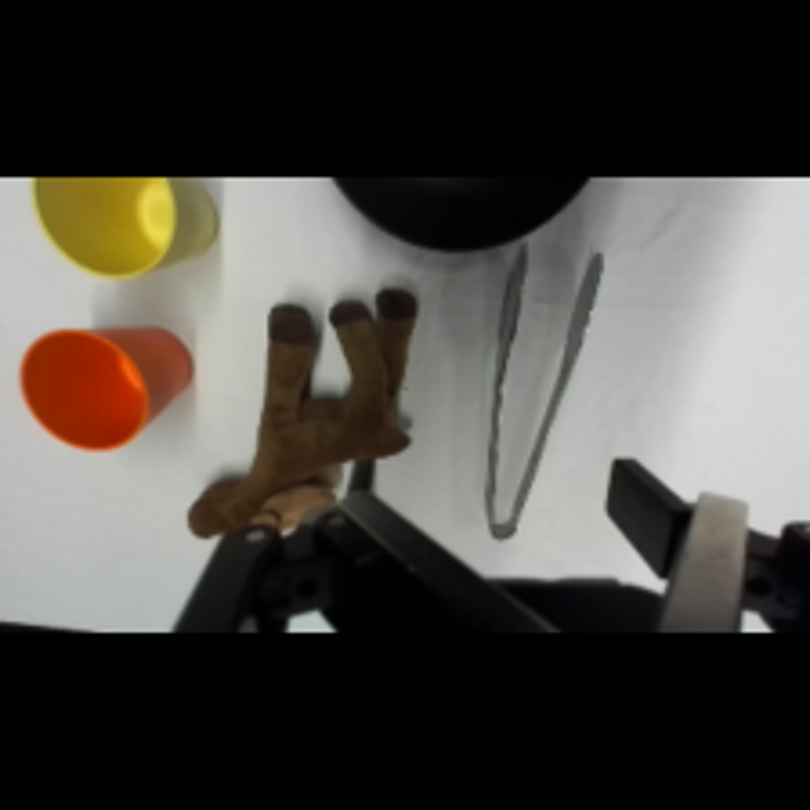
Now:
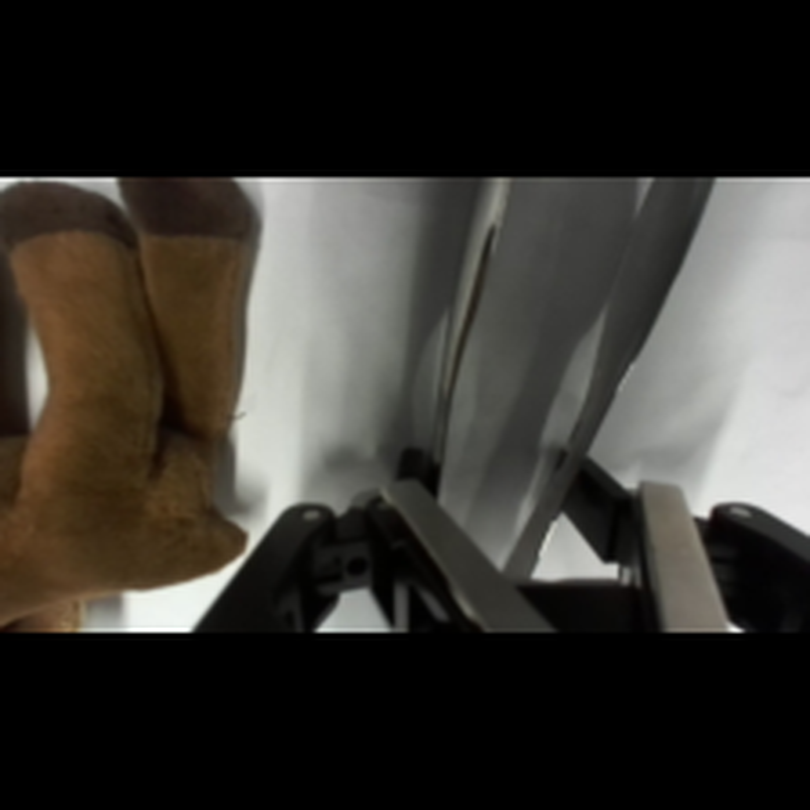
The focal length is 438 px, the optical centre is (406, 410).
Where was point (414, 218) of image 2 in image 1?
[480, 305]
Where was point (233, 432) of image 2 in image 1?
[399, 396]
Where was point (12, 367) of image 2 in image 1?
[311, 369]
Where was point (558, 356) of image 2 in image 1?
[542, 359]
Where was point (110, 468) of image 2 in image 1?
[377, 405]
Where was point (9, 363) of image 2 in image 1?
[310, 368]
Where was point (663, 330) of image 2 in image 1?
[588, 347]
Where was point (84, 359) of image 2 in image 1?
[368, 367]
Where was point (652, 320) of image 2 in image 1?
[583, 343]
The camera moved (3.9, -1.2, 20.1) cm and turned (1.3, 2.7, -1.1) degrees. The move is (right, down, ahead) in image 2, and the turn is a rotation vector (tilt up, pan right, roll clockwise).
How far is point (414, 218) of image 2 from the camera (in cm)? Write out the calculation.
Match in image 1: (480, 305)
Lens distortion: small
With the camera's turn undone = (480, 305) rotated by (-1.3, -2.7, 1.1) degrees = (460, 317)
Disparity in y = 317 − 218 = 99 px
Pixels from centre = 317 − 410 = -93 px
Depth = (focal length × move down − pixels from centre × move ahead) / disparity = (438 × (-1.2) − (-93) × 20.1) / 99 = (-525.6 − (-1869.3)) / 99 = 1343.7 / 99 = 13.6 cm
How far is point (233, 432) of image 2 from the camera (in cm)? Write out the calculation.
Match in image 1: (399, 396)
Lens distortion: small
With the camera's turn undone = (399, 396) rotated by (-1.3, -2.7, 1.1) degrees = (379, 406)
Disparity in x = 379 − 233 = 146 px
Pixels from centre = 379 − 406 = -27 px
Depth = (focal length × move right − pixels from centre × move ahead) / disparity = (438 × 3.9 − (-27) × 20.1) / 146 = (1708.2 − (-542.7)) / 146 = 2250.9 / 146 = 15.4 cm
